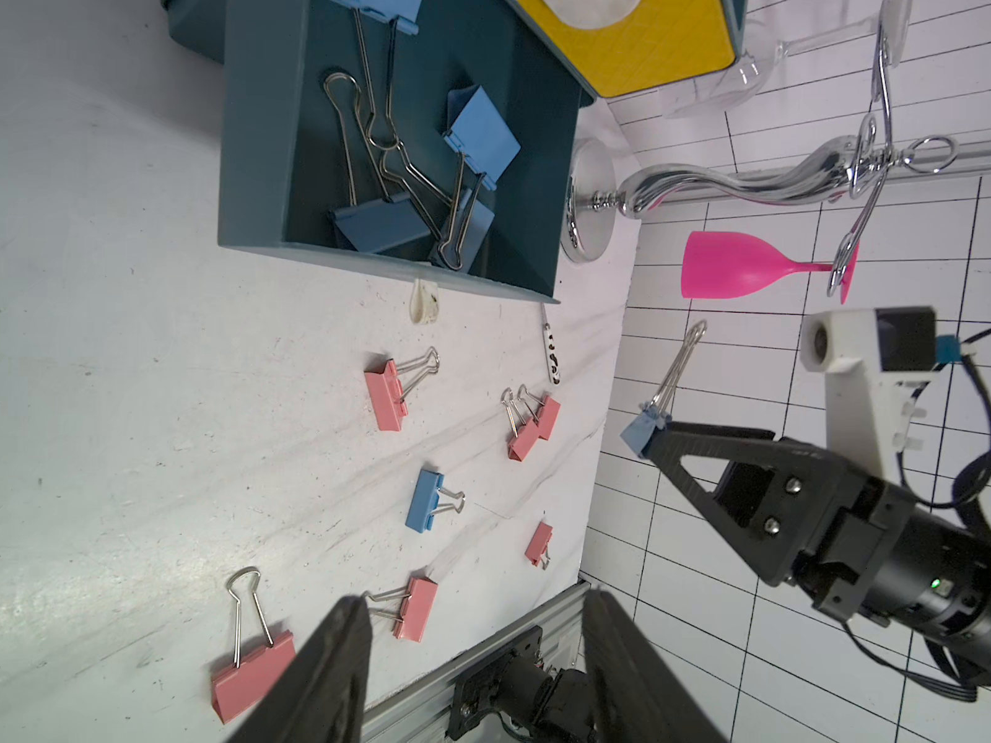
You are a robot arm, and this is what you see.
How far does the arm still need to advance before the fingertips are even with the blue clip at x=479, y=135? 230 millimeters.
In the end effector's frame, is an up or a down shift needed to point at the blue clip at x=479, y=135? Up.
